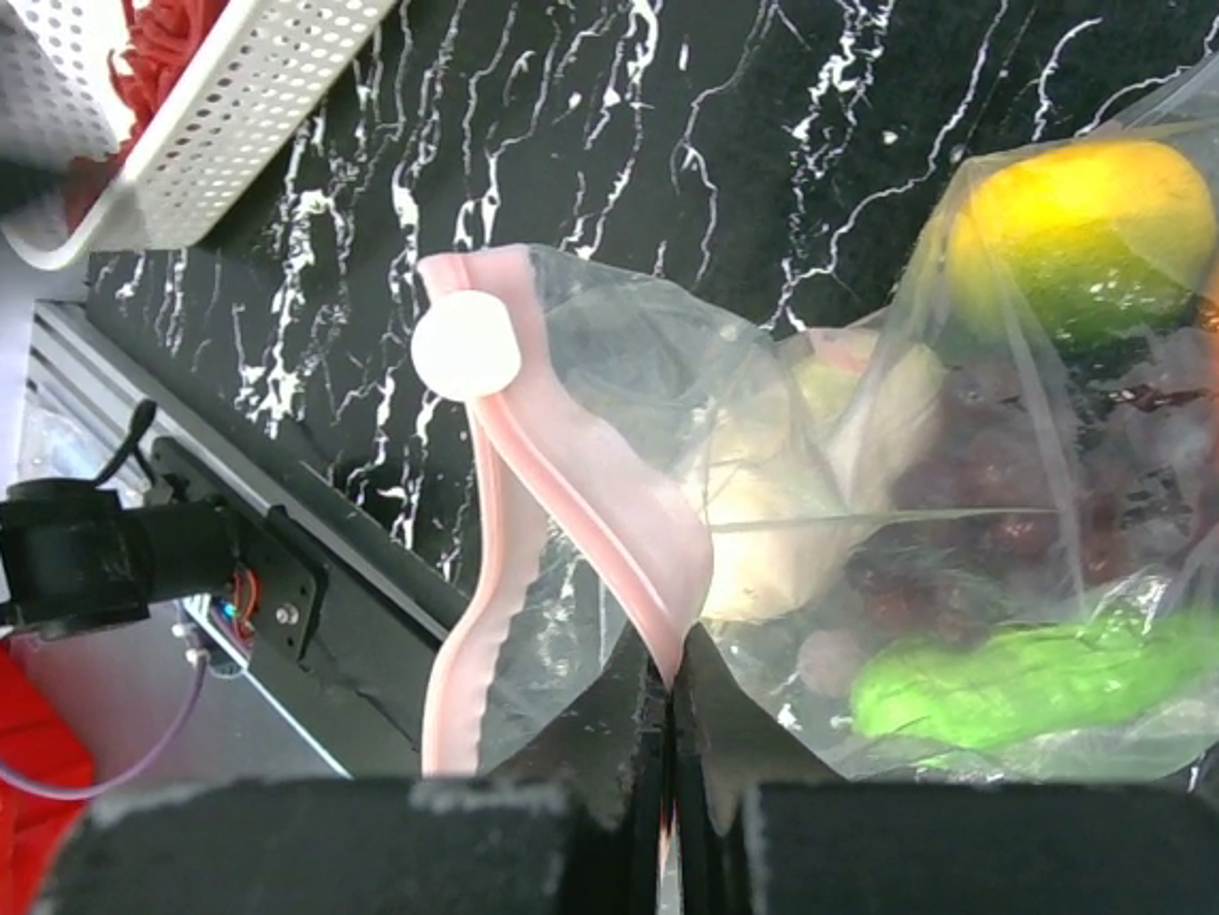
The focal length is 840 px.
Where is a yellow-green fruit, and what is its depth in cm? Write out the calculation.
Position in the image: (1081, 244)
Opposite edges: (1057, 149), (1105, 340)
Apparent size = sqrt((1105 - 1057)^2 + (340 - 149)^2) = 197 px
True size: about 5.7 cm
Distance from the camera = focal length * true size / apparent size = 840 * 5.7 / 197 = 24.3 cm
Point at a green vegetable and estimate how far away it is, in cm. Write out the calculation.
Position in the image: (1038, 681)
Opposite edges: (1041, 628), (1056, 729)
Apparent size = sqrt((1056 - 1041)^2 + (729 - 628)^2) = 102 px
True size: about 3.2 cm
Distance from the camera = focal length * true size / apparent size = 840 * 3.2 / 102 = 26.4 cm
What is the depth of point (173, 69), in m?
0.47
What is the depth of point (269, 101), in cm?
44.1
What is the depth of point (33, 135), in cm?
52.8
